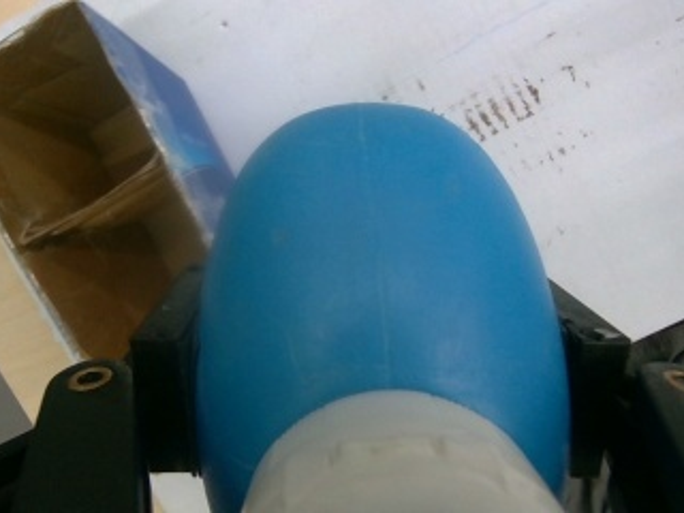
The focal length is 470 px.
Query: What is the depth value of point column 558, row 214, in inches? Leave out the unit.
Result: 16.4
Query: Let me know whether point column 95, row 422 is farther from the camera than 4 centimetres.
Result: yes
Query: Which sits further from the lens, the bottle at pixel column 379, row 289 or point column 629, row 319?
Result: point column 629, row 319
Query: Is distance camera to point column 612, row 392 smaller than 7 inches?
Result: yes
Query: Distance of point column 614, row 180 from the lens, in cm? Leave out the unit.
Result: 41.4
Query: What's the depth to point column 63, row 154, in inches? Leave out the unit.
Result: 13.1
